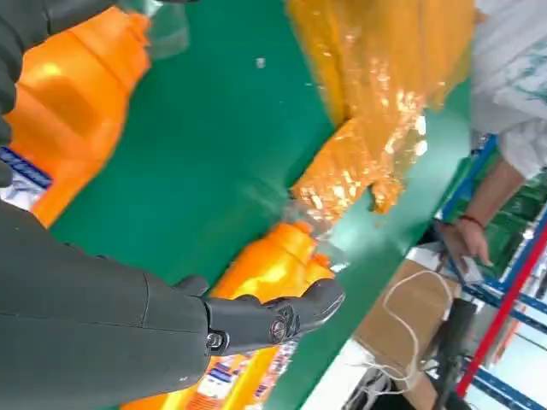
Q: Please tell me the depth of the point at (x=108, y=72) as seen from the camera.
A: ~7.3 in
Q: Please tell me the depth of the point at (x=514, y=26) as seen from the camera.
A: ~23.2 in
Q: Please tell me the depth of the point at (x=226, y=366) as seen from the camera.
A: ~13.8 in
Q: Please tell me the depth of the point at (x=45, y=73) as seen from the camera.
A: ~6.5 in
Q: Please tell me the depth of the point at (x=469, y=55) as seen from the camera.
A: ~25.2 in
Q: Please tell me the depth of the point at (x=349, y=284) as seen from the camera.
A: ~25.9 in
